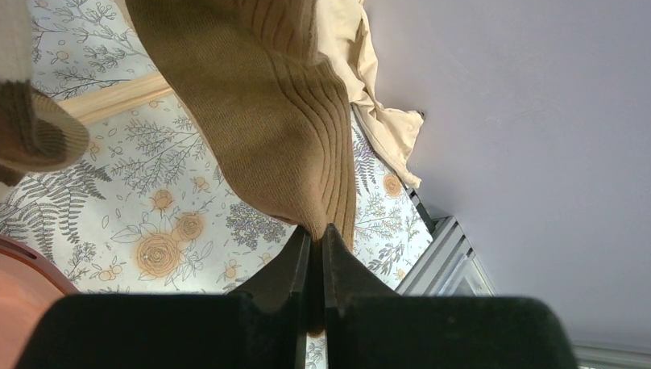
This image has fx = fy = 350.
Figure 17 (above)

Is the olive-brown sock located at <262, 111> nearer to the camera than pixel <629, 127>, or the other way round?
the olive-brown sock located at <262, 111>
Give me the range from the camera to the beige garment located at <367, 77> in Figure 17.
56 centimetres
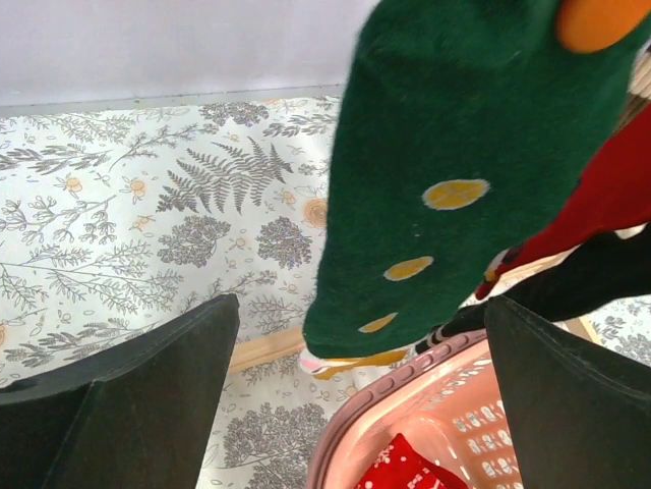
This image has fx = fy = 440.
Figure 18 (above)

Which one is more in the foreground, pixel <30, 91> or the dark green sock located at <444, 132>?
the dark green sock located at <444, 132>
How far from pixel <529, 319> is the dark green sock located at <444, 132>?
6 centimetres
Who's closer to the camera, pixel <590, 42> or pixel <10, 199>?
pixel <590, 42>
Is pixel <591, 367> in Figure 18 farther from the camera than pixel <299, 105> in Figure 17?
nope
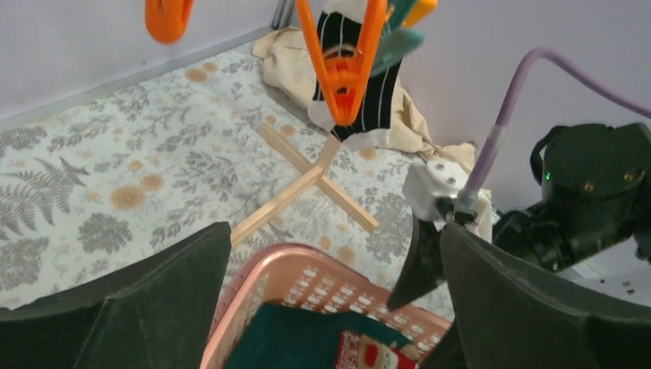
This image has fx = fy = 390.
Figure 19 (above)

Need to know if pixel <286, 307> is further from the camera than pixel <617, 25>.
nope
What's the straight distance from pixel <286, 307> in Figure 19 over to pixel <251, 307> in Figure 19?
4 centimetres
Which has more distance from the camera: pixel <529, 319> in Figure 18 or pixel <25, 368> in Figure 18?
pixel <25, 368> in Figure 18
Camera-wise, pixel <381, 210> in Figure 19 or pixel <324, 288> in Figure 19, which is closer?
pixel <324, 288> in Figure 19
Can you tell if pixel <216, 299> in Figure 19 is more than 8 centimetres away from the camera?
yep
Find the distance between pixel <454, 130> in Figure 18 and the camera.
10 centimetres
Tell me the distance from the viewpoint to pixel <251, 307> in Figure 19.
42 centimetres
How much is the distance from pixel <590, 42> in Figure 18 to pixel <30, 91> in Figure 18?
56 centimetres
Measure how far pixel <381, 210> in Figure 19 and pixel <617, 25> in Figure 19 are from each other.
49 centimetres
